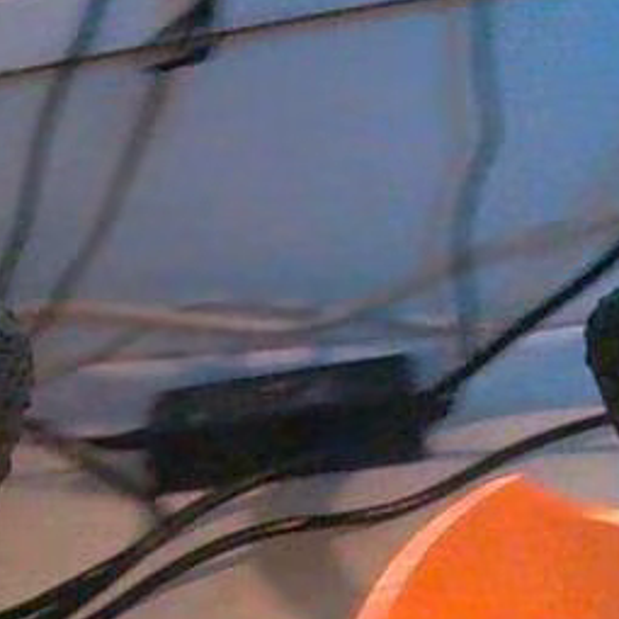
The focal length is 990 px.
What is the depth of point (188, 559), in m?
0.40
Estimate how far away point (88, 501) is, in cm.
45.8
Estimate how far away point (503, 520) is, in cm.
15.5
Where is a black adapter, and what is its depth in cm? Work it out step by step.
Location: (321, 418)
Opposite edges: (140, 445), (426, 405)
Size in the image = sqrt((426 - 140)^2 + (445 - 405)^2) = 289 px
Real size: about 13.4 cm
Distance = focal length * real size / size in the image = 990 * 13.4 / 289 = 45.9 cm
